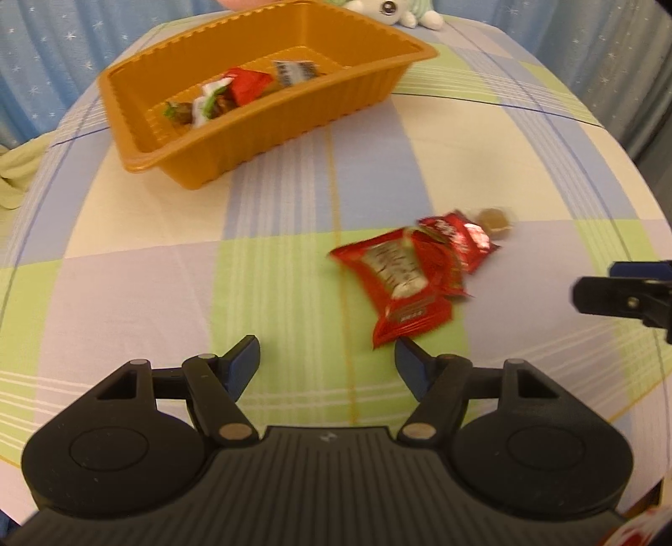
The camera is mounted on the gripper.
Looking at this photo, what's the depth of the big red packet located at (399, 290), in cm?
Somewhere near 15.8 centimeters.
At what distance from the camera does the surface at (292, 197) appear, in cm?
I'd estimate 21.9 centimeters.
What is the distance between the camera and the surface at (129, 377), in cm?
The camera is 7.8 centimeters from the surface at (129, 377).
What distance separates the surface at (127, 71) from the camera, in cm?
Around 23.0 centimeters.
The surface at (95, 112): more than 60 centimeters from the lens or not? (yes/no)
No
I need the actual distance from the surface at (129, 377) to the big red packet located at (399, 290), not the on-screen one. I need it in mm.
I get 128 millimeters.
